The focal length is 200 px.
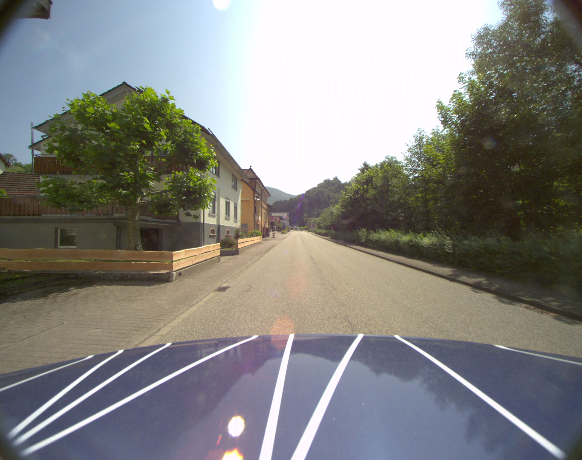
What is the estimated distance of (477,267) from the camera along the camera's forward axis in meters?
7.20

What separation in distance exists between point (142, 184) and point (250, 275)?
482 centimetres

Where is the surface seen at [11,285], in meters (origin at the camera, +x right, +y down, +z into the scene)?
(-6.63, 1.26, 4.82)

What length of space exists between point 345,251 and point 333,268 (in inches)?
333

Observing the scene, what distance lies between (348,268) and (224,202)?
1198cm

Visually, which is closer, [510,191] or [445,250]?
[445,250]

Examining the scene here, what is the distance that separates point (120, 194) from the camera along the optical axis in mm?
5924

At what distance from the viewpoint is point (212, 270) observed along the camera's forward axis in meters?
8.16

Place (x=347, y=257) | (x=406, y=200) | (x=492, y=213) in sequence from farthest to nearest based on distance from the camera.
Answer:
(x=406, y=200)
(x=347, y=257)
(x=492, y=213)

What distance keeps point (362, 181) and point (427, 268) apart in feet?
60.1

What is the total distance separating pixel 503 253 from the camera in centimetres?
620

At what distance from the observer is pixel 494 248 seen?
685 cm

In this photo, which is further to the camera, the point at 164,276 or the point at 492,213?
the point at 492,213

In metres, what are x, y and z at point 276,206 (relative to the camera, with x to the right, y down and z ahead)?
(-3.57, -5.84, 47.19)

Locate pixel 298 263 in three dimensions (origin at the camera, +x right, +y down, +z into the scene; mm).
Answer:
(326, 1571, 10225)

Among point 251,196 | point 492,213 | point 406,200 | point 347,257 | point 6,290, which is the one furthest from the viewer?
point 251,196

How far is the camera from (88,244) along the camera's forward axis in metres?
9.03

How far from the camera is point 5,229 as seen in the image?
904 centimetres

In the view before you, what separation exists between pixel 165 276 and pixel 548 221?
1495cm

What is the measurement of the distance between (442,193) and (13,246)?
20389 mm

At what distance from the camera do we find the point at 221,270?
830 centimetres

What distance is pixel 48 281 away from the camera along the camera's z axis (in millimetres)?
5363

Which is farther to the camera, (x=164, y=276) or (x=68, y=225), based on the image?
(x=68, y=225)
